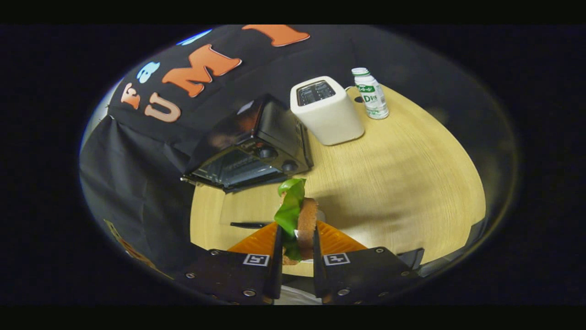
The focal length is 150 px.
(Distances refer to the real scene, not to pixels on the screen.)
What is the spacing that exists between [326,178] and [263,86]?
0.535 metres

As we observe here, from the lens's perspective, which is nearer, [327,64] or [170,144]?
[327,64]

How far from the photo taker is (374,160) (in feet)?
1.040

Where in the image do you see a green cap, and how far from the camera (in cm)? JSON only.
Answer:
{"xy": [371, 94], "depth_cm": 29.2}

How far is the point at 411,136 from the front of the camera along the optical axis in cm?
29.1

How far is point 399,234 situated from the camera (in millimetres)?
222

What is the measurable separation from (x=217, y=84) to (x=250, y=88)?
163 mm

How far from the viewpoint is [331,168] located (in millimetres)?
363

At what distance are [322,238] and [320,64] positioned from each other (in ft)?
2.137

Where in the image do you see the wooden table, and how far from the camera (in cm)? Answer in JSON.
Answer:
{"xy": [393, 183], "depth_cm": 27.5}

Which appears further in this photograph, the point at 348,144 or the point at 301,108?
the point at 348,144

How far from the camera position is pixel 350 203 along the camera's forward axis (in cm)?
30.4

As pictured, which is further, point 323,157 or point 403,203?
point 323,157

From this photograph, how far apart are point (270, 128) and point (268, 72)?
42.5 cm

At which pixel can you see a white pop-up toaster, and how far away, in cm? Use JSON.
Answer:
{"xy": [326, 110], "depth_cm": 27.5}

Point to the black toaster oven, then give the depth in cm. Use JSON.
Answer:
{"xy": [252, 146], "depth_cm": 26.0}

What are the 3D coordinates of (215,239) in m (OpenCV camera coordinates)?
(-0.311, 0.303, 0.457)

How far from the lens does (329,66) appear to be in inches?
17.86

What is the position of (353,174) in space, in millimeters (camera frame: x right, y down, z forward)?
(132, 9, 329)

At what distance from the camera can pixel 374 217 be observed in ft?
0.870

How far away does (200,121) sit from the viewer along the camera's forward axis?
70.5 cm
